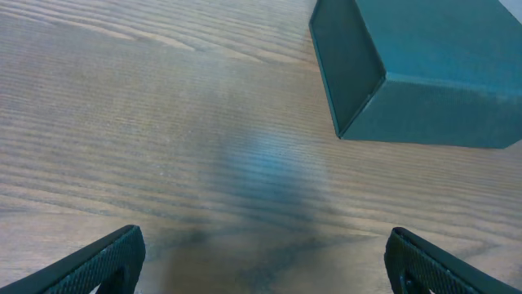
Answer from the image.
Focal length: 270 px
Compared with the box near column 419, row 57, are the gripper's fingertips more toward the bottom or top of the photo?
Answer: bottom
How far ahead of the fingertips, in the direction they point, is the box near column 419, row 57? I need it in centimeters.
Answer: 14.6
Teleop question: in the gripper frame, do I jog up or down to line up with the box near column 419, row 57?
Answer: up
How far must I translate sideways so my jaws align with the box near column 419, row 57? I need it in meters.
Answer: 0.124 to the right
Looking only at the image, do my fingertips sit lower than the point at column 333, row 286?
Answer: no
